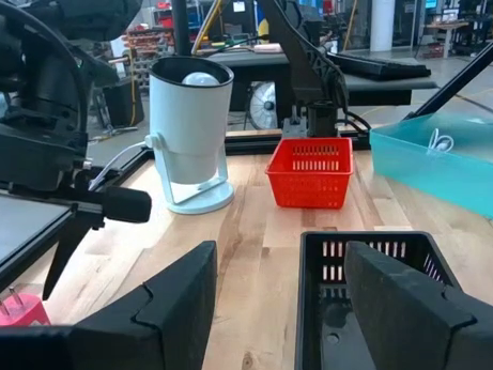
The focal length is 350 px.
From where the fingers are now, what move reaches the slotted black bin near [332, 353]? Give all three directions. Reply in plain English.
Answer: 5.1 cm to the right, 14.9 cm down and 11.0 cm forward, gripper frame.
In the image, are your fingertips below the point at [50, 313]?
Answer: No.
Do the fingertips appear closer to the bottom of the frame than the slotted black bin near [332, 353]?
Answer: No.
